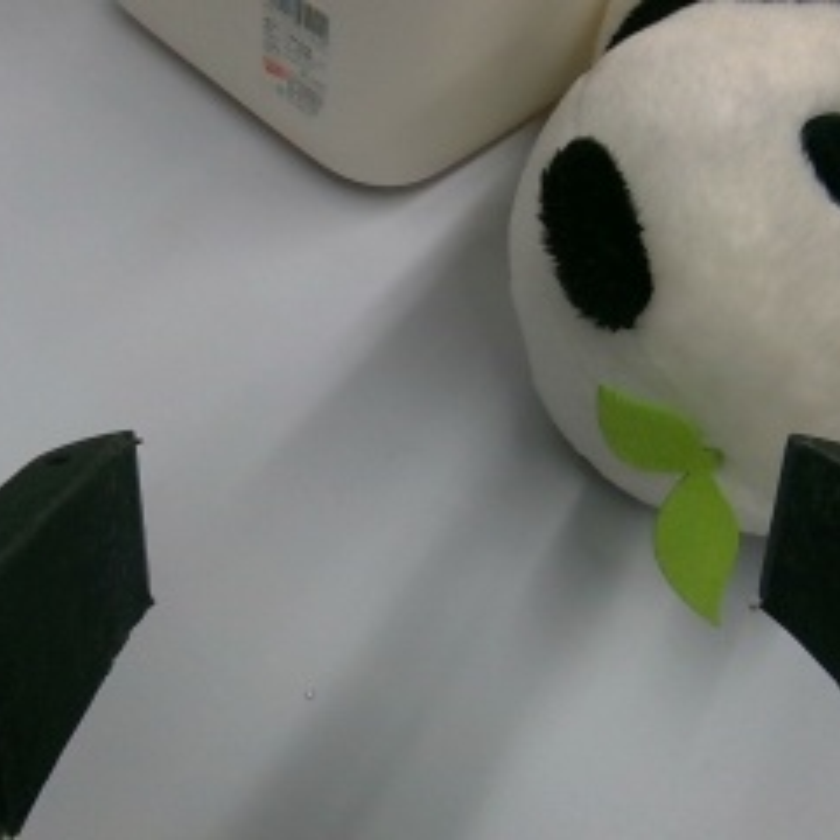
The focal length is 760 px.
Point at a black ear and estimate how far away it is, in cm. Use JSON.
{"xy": [586, 208], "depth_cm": 16.3}
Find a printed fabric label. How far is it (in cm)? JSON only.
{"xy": [309, 36], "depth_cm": 22.0}
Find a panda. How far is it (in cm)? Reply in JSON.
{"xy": [799, 204], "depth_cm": 14.9}
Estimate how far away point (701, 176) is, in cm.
15.4
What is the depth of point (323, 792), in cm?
17.1
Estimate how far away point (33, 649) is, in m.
0.072
